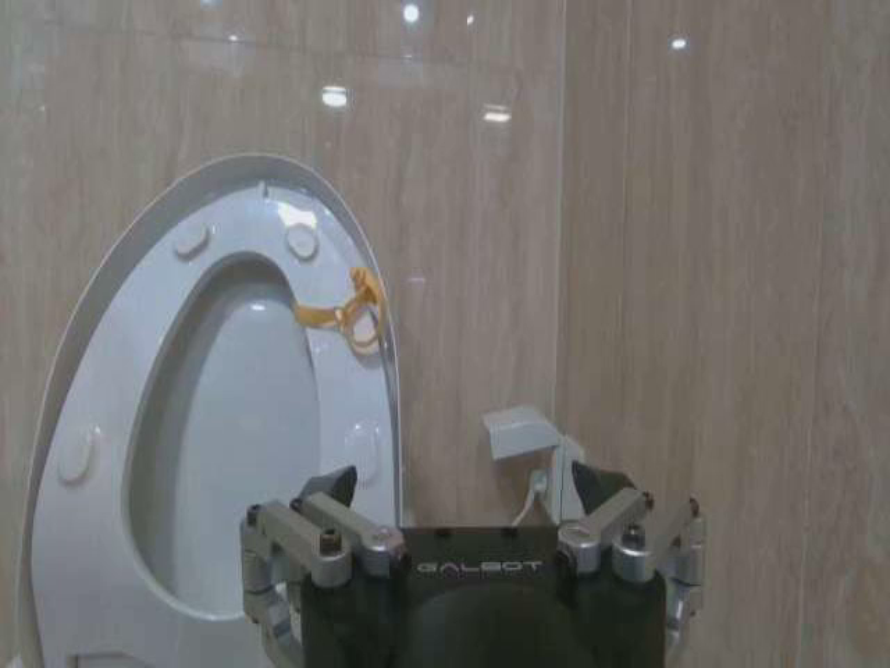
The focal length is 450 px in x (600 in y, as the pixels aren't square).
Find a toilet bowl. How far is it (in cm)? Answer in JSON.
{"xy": [205, 404], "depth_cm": 54.5}
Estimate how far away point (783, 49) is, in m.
0.344
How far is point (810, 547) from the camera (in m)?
0.301
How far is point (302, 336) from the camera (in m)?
0.565
